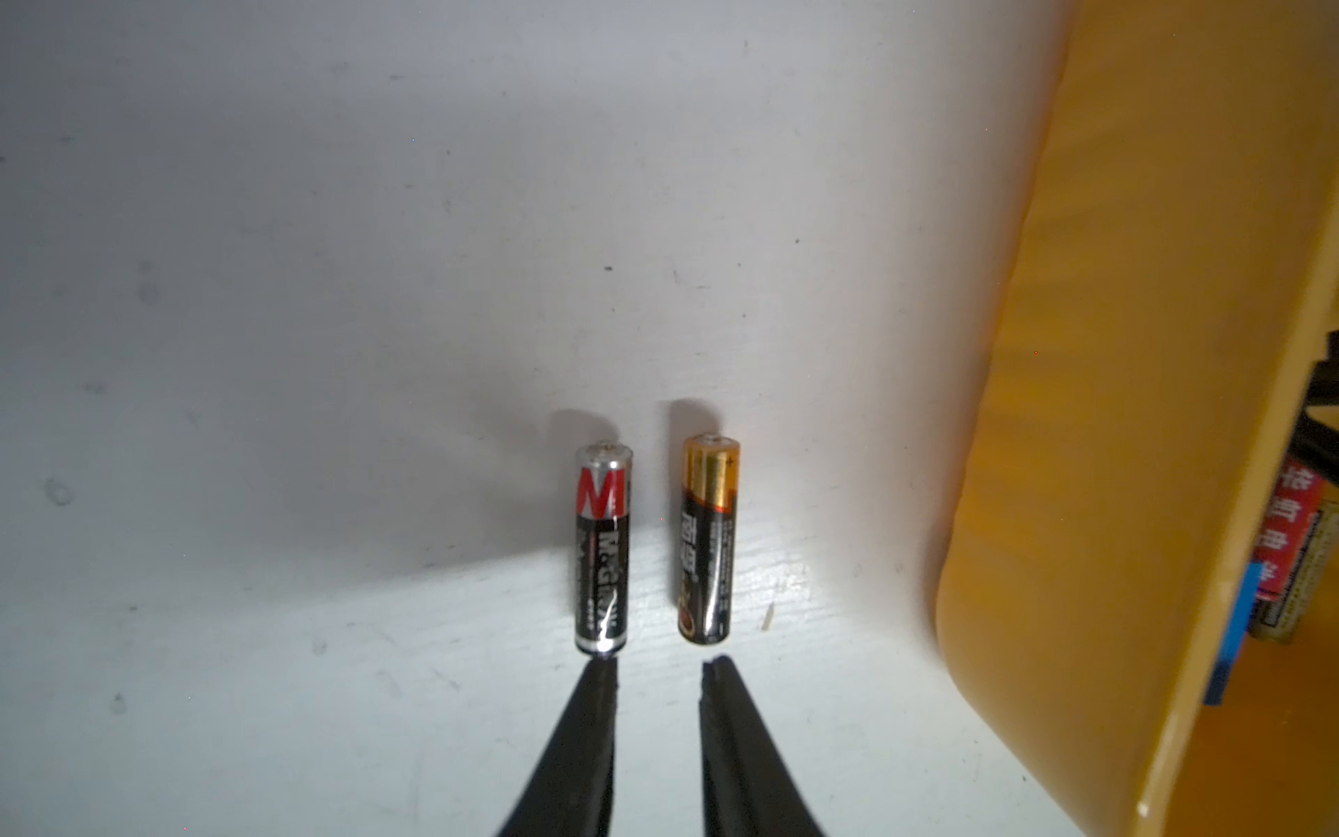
- What's the end-to-end length of the black-gold battery at 708,451?
A) 2.3 centimeters
B) 5.0 centimeters
- B
- If I drew a straight line from the black-and-silver battery at 607,457 to the black-gold battery at 708,451, how long would it be?
A) 5.1 centimeters
B) 2.4 centimeters
C) 10.9 centimeters
- B
- Compared to 3 centimeters, is the black-gold battery at 708,451 wider?
A) Yes
B) No
- B
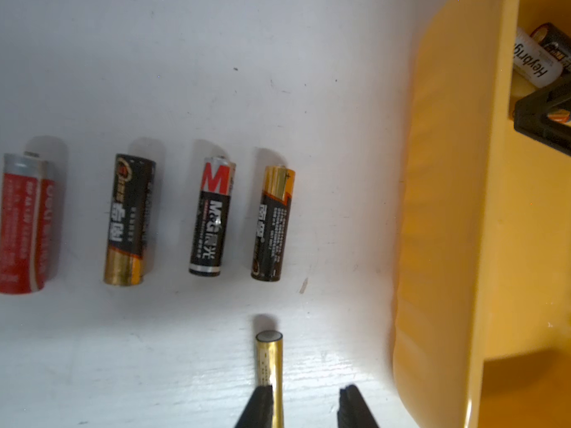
- What's the end-to-end length of the dark gold battery at 129,210?
A) 4.8 centimeters
B) 9.2 centimeters
- A
- If I drew a straight line from the dark gold battery at 129,210 to the white battery at 535,63, how long would it be?
A) 21.8 centimeters
B) 13.7 centimeters
- A
